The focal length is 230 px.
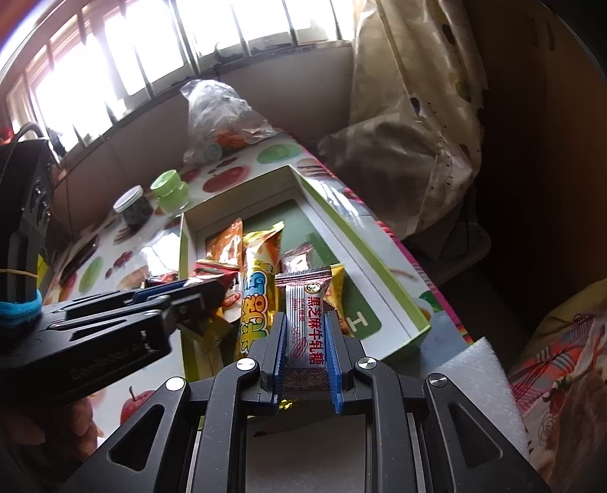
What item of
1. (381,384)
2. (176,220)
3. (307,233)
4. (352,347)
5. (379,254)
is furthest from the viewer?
(176,220)

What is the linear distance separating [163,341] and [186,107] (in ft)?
2.120

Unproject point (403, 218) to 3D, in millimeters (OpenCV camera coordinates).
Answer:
(238, -94, 509)

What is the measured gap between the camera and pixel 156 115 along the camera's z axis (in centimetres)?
45.5

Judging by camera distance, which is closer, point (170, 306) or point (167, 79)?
point (170, 306)

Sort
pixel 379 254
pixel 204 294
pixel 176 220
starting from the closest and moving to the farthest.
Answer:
pixel 204 294
pixel 379 254
pixel 176 220

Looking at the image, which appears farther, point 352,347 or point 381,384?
point 352,347

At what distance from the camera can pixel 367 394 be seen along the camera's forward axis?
6.7cm

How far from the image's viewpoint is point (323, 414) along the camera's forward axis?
0.119m

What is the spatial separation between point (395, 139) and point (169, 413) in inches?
23.31

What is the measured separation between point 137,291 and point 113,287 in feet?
0.725

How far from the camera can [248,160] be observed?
419 millimetres

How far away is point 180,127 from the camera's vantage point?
0.501 metres

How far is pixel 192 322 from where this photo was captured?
0.133 meters

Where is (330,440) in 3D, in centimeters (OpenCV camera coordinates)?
(1.6, 10.8, 10.6)

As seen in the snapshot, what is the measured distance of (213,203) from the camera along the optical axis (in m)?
0.268

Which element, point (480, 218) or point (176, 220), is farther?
point (480, 218)

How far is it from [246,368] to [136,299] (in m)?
0.100

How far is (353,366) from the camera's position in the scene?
0.257ft

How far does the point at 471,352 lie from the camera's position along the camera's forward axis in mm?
110

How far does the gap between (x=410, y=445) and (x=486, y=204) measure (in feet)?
2.535

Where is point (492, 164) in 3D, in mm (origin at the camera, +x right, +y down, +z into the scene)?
(546, -270, 465)

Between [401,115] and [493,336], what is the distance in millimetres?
717
